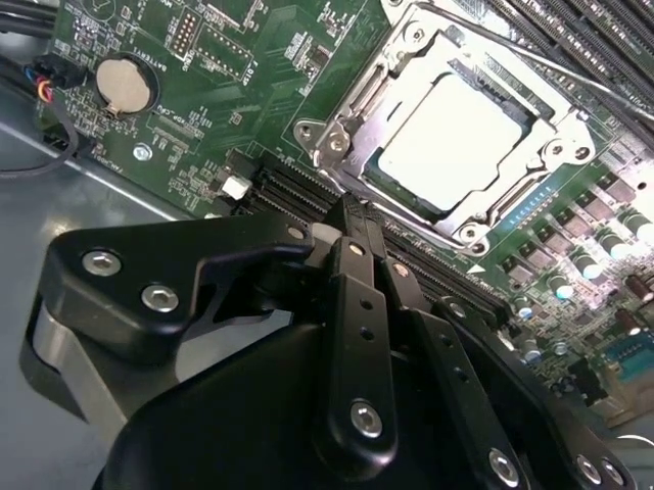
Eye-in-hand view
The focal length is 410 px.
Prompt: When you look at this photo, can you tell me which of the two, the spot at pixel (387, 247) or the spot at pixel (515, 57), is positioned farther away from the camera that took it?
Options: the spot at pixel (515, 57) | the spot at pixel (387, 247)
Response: the spot at pixel (387, 247)

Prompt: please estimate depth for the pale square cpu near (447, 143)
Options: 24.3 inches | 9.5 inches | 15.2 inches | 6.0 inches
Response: 6.0 inches

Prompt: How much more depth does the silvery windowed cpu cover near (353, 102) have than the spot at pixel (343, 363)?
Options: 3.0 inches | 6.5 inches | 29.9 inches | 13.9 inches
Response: 3.0 inches

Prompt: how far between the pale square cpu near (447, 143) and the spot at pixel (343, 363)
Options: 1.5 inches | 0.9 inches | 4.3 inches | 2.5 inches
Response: 4.3 inches

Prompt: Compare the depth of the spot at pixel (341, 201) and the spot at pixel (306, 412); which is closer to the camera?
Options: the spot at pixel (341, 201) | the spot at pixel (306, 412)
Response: the spot at pixel (306, 412)

